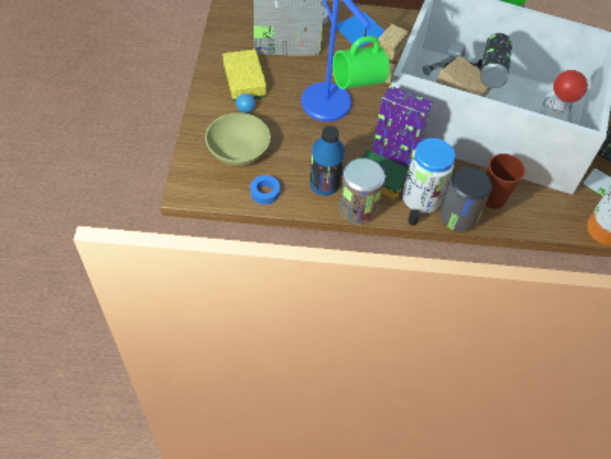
depth order the jar located at (429, 175) vs the spot at pixel (430, 246) - farther: the spot at pixel (430, 246)
more distant of the sponge located at (243, 73) / the can located at (465, 198): the sponge
3D dist the can located at (465, 198) to the spot at pixel (272, 38): 0.58 m
the spot at pixel (561, 32) camera range: 1.44 m
estimated depth of the spot at pixel (272, 418): 1.39 m
the spot at pixel (208, 429) camera distance: 1.47 m
the spot at pixel (272, 38) distance to camera: 1.53 m
